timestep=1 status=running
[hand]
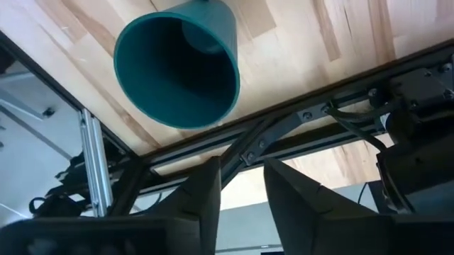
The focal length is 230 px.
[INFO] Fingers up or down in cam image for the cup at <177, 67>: Up.
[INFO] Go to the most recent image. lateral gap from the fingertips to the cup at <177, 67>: Left by 55 millimeters.
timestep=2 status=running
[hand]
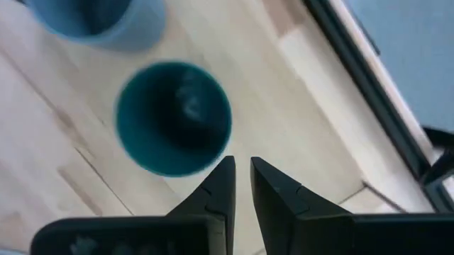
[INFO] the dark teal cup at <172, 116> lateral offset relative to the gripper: Left by 71 millimeters.
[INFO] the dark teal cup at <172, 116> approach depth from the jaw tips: 153 millimeters.
